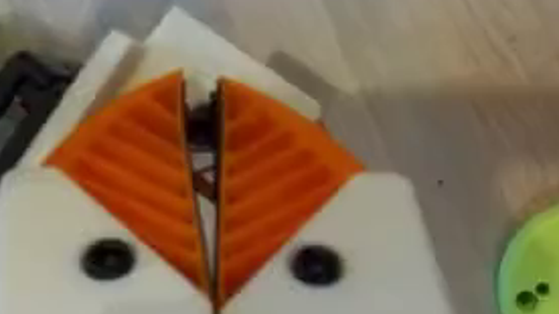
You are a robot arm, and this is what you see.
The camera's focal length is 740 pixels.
Along the viewing direction, how far away is the spot at pixel (x=314, y=181)? (in millimetres) Number only.
=> 156
Tell me the distance from the camera to the spot at pixel (x=112, y=9). (in millimetres) Number only.
=> 389
Using depth, how far is the spot at pixel (x=339, y=57) from the spot at pixel (x=523, y=122)? (in millimetres) Number only.
=> 92
Guess how far the spot at pixel (x=339, y=57) is from the lens. (in millimetres) Number only.
=> 376
Need depth of the spot at pixel (x=523, y=122) from the camera. (in millimetres) Number only.
=> 368
From this vantage point, how far off is the spot at pixel (x=341, y=19)? (in millimetres) Number only.
=> 374
What's the camera depth reading for the spot at pixel (x=402, y=51)? (in millimetres) Number only.
=> 372
